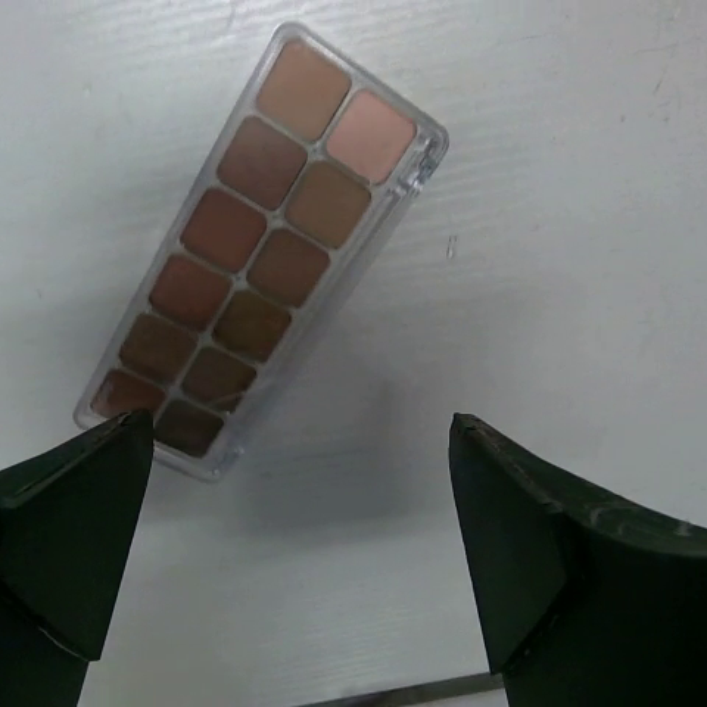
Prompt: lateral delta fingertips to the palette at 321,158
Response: right 6 mm

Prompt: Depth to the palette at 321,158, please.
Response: 155 mm

